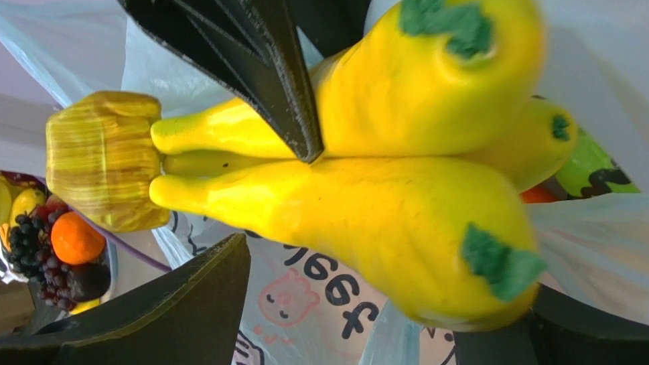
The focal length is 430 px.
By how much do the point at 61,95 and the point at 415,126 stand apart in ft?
0.75

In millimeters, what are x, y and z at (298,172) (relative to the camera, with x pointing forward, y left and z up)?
(124, 7, 3)

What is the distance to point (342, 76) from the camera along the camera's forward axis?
105mm

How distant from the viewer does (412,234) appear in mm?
83

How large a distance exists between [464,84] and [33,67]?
249mm

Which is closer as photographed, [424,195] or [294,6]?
[424,195]

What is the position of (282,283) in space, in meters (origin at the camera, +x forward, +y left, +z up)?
(0.277, 0.026, -0.065)

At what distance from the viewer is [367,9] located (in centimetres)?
14.3

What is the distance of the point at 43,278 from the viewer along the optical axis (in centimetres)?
75.2

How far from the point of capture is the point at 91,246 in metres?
0.72

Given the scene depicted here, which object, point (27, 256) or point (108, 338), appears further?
point (27, 256)

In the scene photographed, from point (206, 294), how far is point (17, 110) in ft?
1.20

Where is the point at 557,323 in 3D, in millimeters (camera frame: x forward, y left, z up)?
(68, -38, -23)

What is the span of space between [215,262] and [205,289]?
0.01 m

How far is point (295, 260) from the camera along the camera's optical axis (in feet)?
0.93

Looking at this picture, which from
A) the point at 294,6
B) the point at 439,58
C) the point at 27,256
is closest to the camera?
the point at 439,58

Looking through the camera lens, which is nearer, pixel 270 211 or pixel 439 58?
pixel 439 58

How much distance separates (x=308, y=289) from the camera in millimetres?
274

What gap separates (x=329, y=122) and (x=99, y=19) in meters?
0.20

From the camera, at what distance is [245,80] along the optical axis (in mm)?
138

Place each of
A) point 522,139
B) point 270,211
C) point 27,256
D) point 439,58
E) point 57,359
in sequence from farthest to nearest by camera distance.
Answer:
point 27,256, point 270,211, point 522,139, point 439,58, point 57,359

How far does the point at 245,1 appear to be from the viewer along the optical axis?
0.372 feet

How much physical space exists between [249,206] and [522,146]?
80 mm
